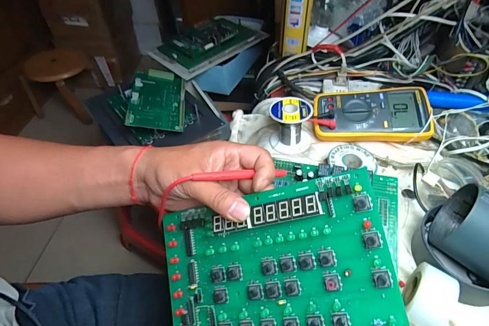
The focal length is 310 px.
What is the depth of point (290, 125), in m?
0.457
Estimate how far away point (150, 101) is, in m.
0.721
